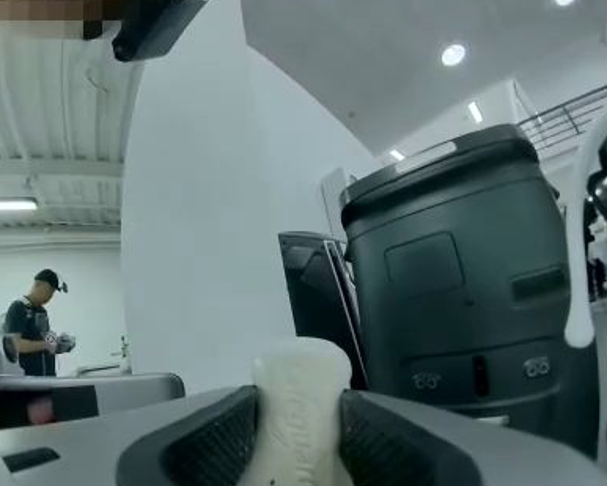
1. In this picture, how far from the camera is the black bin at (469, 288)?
I'd say 41.8 centimeters.
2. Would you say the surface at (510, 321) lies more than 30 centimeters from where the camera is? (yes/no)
Yes.
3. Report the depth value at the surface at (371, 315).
Estimated at 54.3 centimeters.
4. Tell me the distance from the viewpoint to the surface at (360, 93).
Looks like 474.8 centimeters.
